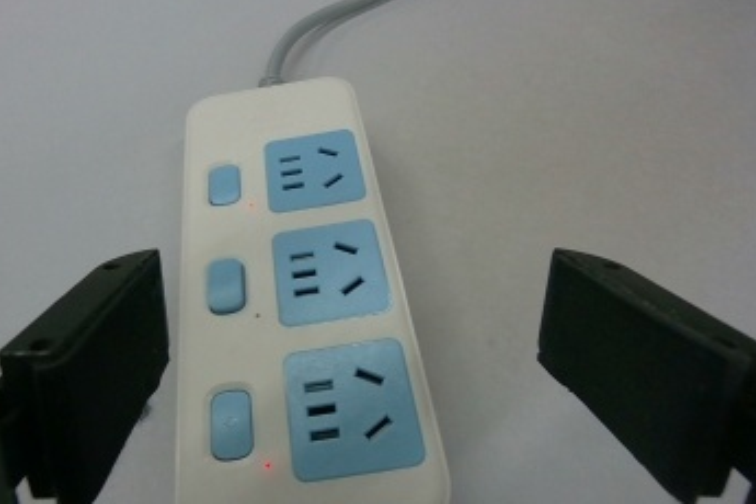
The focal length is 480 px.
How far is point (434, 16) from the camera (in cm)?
27.0
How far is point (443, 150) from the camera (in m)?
0.216
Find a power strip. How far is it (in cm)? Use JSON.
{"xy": [305, 428], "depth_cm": 13.5}
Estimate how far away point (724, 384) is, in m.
0.062
